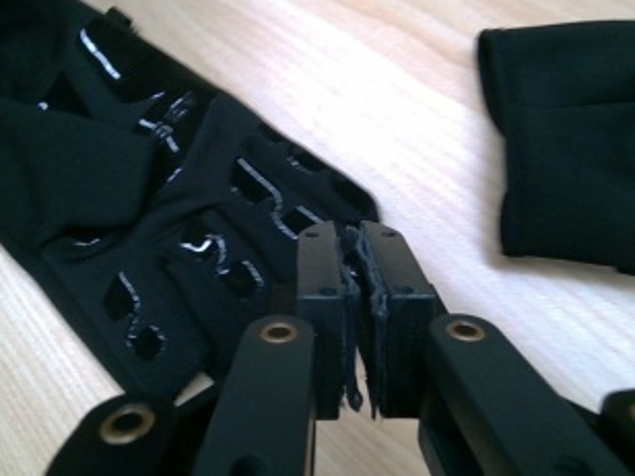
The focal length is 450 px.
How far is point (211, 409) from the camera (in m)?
0.06
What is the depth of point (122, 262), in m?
0.14
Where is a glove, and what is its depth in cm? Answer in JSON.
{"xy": [141, 192], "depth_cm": 15.0}
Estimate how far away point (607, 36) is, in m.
0.16
